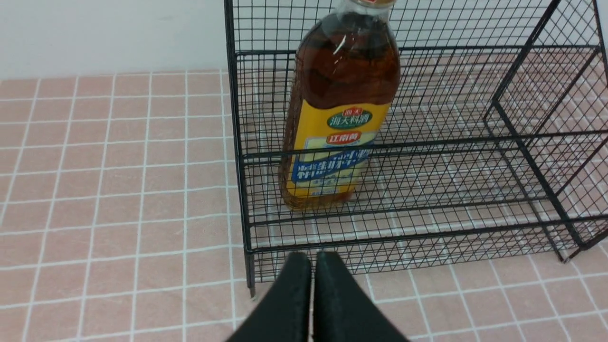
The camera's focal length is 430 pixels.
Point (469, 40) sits 67.0 cm from the camera.
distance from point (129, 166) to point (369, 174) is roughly 29.7 cm
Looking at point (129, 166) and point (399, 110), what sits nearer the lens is point (129, 166).
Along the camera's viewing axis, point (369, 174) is 55.3 cm out.
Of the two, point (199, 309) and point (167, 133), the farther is point (167, 133).
